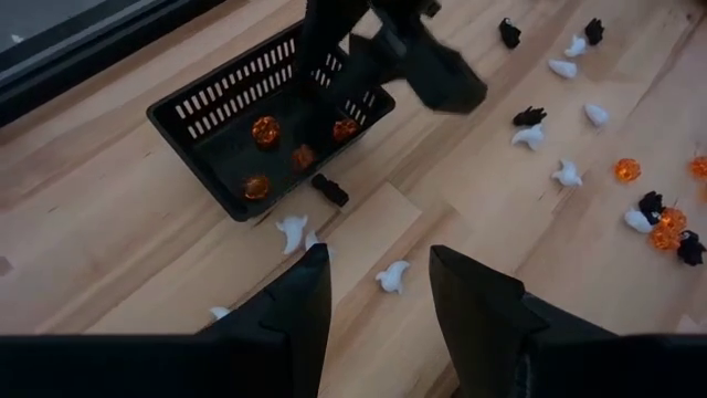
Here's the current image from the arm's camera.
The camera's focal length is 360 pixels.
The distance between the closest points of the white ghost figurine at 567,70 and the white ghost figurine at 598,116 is 3.7 cm.
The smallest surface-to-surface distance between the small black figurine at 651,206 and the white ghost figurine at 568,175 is 6.4 cm.
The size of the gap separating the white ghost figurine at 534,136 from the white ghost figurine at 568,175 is 2.6 cm.
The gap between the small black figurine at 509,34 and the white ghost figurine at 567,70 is 4.0 cm.
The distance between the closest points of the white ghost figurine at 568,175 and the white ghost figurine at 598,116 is 6.8 cm.
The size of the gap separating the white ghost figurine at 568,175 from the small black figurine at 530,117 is 4.4 cm.
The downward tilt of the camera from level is 68°.
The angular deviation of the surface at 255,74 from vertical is 10°.
